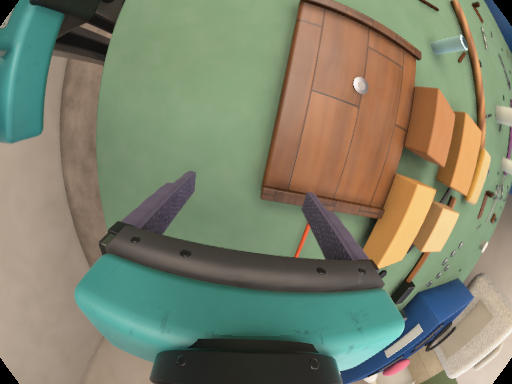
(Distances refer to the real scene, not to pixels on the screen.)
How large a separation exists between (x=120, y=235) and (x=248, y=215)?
260mm

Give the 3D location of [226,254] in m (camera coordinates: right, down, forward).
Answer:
(-0.012, 0.026, 0.073)

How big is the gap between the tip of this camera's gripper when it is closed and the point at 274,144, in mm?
85

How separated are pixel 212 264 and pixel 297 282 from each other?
1.34 inches

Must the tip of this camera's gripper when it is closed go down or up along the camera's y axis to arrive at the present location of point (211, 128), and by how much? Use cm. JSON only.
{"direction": "up", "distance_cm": 9.6}

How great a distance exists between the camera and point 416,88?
0.20m

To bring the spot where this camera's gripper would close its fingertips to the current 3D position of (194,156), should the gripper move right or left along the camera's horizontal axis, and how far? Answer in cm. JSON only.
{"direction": "left", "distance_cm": 9.2}

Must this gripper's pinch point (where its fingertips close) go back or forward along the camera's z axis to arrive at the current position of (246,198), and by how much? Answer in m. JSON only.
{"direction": "forward", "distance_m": 0.099}

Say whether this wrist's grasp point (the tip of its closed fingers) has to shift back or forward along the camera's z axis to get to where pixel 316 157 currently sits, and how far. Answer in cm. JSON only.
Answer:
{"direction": "forward", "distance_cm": 4.8}

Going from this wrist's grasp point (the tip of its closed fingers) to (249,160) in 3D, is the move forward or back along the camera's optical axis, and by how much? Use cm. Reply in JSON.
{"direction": "forward", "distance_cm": 7.5}

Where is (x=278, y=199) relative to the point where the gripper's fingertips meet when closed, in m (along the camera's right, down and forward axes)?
(0.039, 0.012, 0.059)

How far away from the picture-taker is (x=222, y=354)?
2.9 cm

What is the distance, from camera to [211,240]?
0.34 m

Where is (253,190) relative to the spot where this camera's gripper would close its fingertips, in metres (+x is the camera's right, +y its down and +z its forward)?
(0.002, -0.002, 0.094)

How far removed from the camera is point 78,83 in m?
0.75

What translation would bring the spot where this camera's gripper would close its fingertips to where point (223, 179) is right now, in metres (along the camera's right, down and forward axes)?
(-0.047, -0.020, 0.086)

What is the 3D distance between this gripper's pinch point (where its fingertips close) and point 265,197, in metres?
0.06

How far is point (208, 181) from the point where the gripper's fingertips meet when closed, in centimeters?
11.4

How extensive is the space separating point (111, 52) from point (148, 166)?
24.9cm

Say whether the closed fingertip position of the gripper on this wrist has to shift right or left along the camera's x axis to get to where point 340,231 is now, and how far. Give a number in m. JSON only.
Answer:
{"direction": "right", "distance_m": 0.072}
